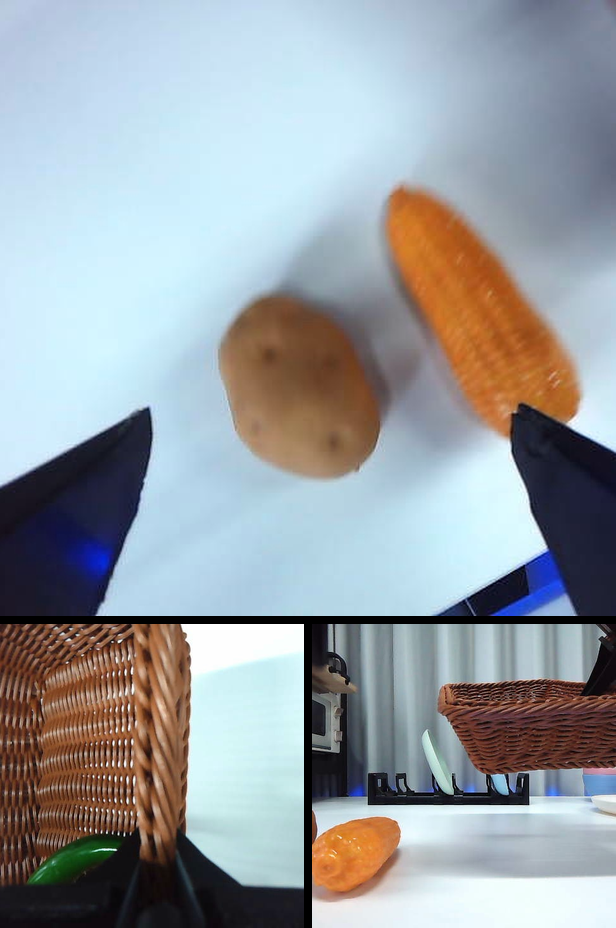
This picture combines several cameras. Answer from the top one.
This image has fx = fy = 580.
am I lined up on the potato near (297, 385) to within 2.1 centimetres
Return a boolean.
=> False
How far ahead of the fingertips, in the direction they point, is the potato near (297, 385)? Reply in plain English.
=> Only counting the approach direction, the potato near (297, 385) is forward of the fingertip plane by 10.5 centimetres.
